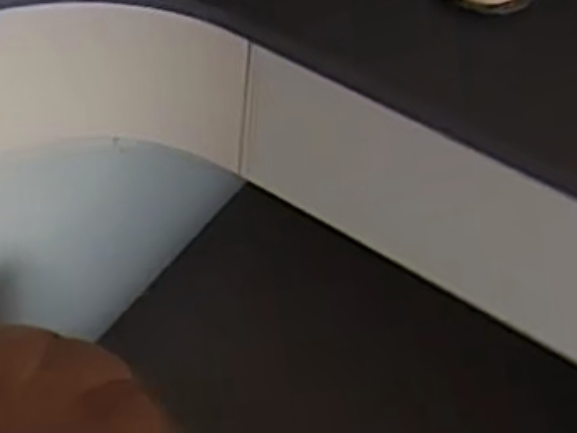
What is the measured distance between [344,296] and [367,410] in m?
0.163

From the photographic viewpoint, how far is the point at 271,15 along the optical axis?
92.2 cm

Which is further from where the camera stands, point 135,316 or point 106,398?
point 135,316

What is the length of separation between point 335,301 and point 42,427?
639mm

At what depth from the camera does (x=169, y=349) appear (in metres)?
1.501

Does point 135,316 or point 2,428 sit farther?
point 135,316

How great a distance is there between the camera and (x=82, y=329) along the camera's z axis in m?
1.340

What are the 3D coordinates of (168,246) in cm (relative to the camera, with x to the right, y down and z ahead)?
(-17.4, 4.3, 142.6)

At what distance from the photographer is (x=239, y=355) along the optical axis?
1482 mm

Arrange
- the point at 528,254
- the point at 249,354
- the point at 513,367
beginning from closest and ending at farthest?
the point at 528,254 < the point at 513,367 < the point at 249,354

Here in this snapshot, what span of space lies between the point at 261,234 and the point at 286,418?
275mm

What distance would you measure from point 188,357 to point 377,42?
72.9 centimetres

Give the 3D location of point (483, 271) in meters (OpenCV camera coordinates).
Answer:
(0.157, 0.045, 0.841)

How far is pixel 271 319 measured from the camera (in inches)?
57.73

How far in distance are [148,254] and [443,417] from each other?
1.492 feet

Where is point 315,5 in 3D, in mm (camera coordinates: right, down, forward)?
(24, -193, 926)

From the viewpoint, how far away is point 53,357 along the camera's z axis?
898mm

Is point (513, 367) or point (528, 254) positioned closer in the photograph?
point (528, 254)

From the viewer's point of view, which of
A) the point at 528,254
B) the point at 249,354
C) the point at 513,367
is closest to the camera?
the point at 528,254

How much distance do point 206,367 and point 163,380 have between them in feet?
0.234

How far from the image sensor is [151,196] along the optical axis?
1.289m

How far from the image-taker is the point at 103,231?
122.5cm

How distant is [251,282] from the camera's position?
1468 mm
